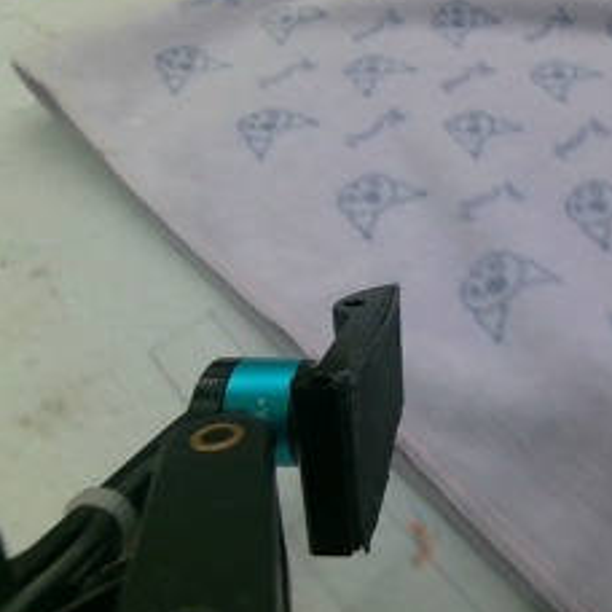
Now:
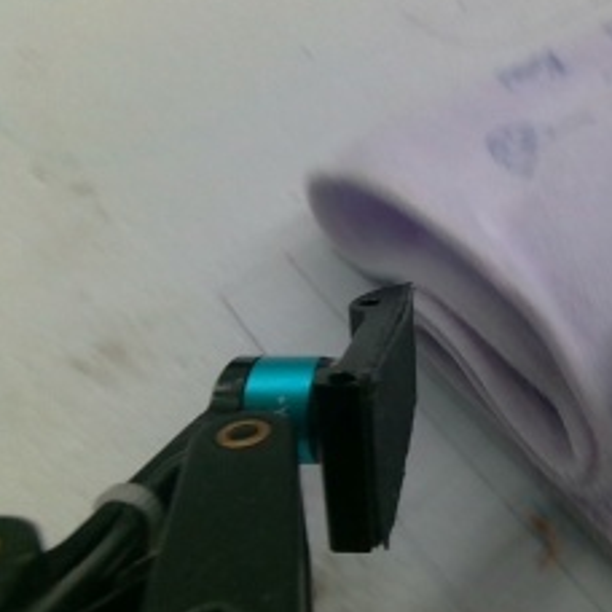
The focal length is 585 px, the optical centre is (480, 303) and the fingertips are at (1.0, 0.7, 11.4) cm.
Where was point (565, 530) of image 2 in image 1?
[440, 532]
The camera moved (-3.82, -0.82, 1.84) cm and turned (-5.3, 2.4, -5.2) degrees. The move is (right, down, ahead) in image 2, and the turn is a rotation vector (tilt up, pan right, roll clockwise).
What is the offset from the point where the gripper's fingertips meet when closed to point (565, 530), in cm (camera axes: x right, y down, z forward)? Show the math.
Match in image 1: (440, 532)
Lens distortion: small
Without the rotation = (440, 532) rotated by (5.3, -2.4, 5.2) degrees = (399, 467)
Shift in x = 399 - 565 = -166 px
Pixels from centre = 399 - 480 = -81 px
Depth = (focal length * move right - pixels from centre * move ahead) / shift = (585 * (-3.82) - (-81) * 1.84) / (-166) = (-2234.7 - (-149.04)) / (-166) = -2085.66 / (-166) = 12.6 cm
Right of the camera = (x - centre x) * depth / focal length = (565 - 480) * 12.6 / 585 = 1.8 cm
Down from the camera = (y - centre y) * depth / focal length = (530 - 303) * 12.6 / 585 = 4.9 cm
From the fingertips = (right, down, depth) - fingertips = (1.8, 4.9, 12.6) - (1.0, 0.7, 11.4) = (0.8, 4.2, 1.2) cm
Would the fingertips close on that exact spot? no
